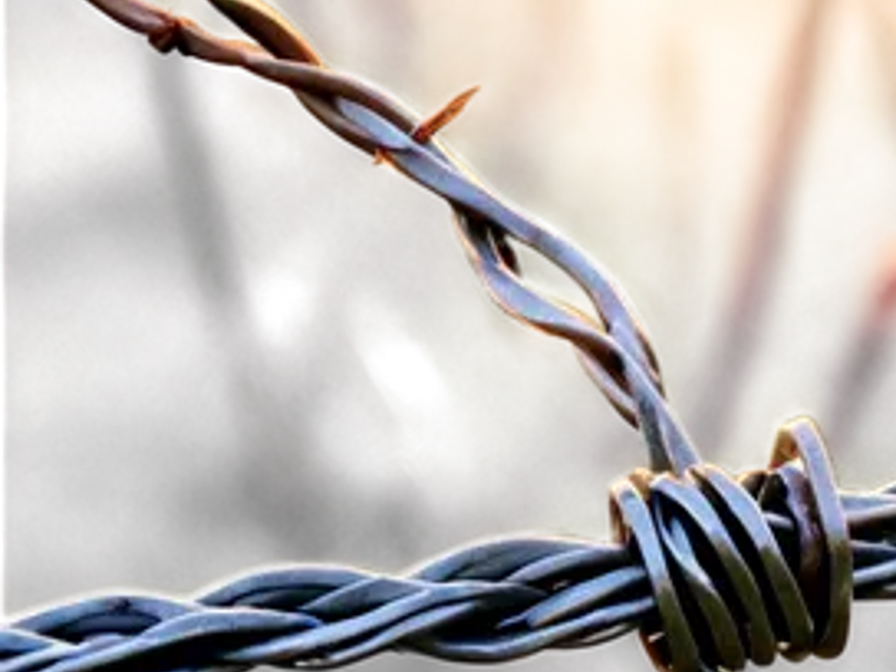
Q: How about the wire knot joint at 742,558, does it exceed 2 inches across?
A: No.
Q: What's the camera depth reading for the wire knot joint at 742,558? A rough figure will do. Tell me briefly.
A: 8 inches or so.
